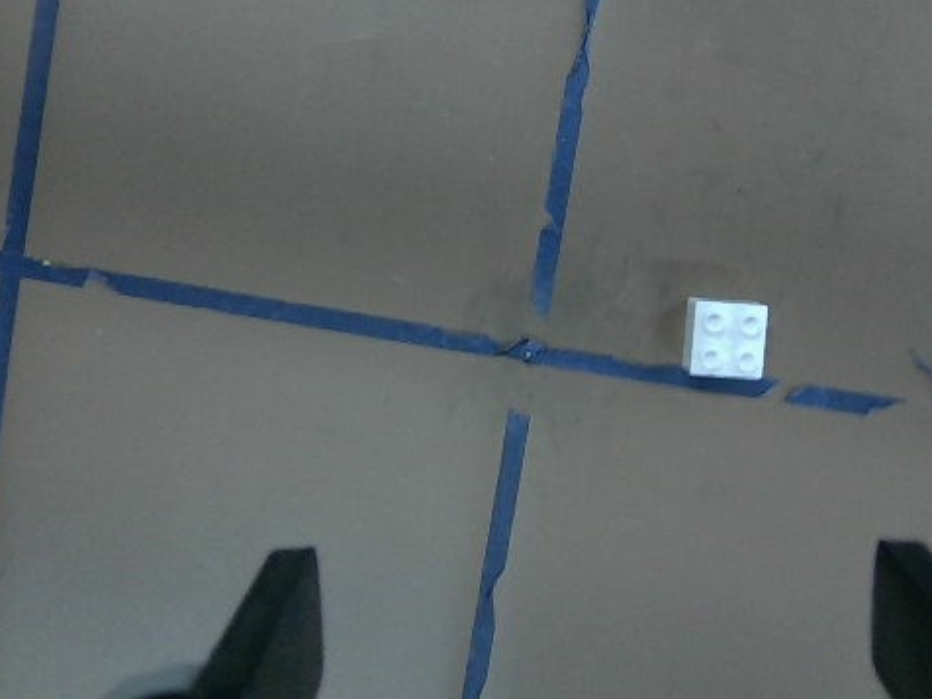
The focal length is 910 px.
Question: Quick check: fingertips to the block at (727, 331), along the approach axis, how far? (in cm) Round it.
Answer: 24 cm

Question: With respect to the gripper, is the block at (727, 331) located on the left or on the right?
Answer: right

